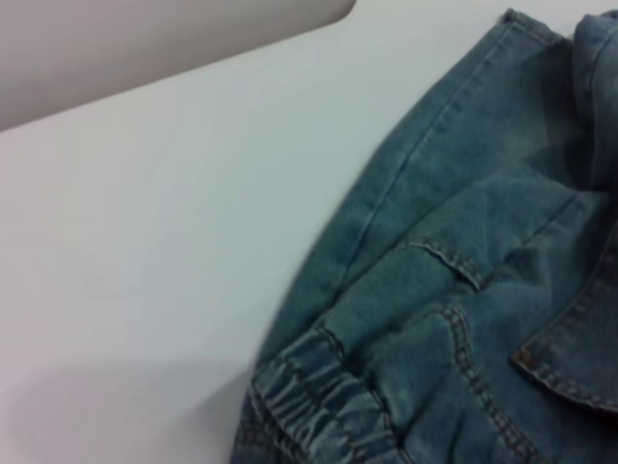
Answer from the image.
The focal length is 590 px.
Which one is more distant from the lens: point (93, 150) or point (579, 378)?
Point (93, 150)
